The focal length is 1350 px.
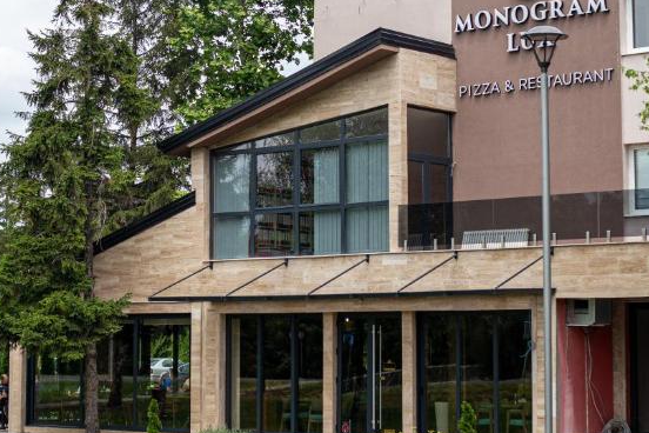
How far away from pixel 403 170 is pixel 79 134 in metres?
7.76

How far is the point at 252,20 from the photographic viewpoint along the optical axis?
43500 mm

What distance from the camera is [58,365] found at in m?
33.4

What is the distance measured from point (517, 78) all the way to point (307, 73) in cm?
448

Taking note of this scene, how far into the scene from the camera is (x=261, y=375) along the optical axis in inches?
1190

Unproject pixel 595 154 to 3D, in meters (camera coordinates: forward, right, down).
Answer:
(27.76, 5.49, -1.26)

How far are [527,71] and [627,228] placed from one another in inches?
191

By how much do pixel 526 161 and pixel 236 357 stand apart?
7.90 m

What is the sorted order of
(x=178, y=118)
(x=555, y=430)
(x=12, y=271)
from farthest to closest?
(x=178, y=118)
(x=12, y=271)
(x=555, y=430)

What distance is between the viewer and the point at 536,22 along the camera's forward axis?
94.4ft

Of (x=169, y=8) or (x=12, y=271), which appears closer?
(x=12, y=271)

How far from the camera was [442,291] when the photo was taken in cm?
2643

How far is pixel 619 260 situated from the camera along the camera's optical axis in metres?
24.8

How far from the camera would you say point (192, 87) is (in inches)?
1914

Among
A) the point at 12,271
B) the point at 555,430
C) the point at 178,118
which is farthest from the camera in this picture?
the point at 178,118

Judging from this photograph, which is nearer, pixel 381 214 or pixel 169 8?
pixel 381 214

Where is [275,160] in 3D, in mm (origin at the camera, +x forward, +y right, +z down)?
(30587, -1107, -1266)

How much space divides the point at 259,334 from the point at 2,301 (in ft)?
19.6

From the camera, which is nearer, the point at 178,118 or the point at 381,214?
the point at 381,214

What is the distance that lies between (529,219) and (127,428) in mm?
11600

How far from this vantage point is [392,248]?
27.9 meters

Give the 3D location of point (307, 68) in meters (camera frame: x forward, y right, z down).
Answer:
(29.22, -0.37, -3.20)

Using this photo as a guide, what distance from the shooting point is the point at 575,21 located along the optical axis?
28310mm
